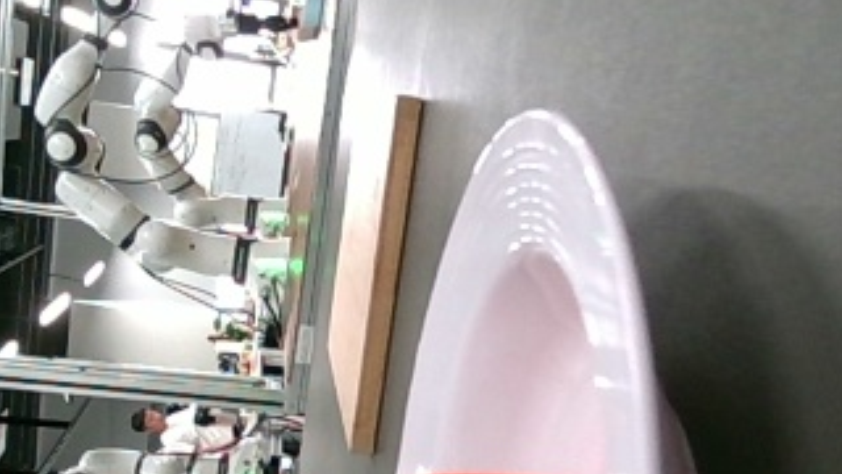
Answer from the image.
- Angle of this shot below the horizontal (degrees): 9
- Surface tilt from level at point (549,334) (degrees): 32
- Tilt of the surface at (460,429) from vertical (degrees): 56
